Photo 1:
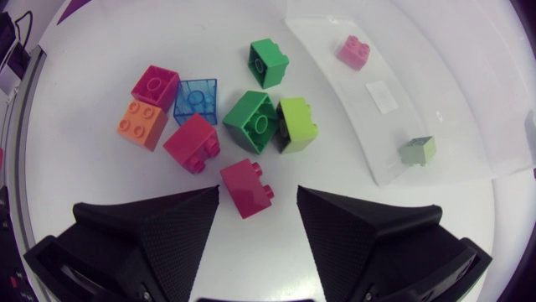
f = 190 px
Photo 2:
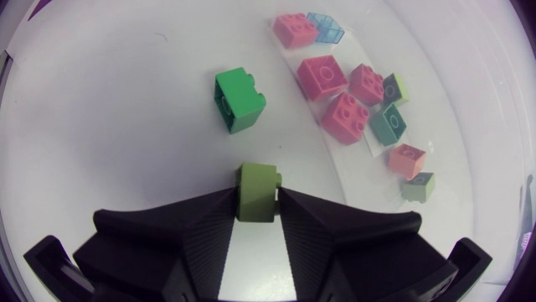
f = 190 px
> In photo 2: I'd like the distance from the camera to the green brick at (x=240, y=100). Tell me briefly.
Roughly 10.8 cm from the viewpoint.
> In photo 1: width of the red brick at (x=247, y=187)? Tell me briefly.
2.0 cm
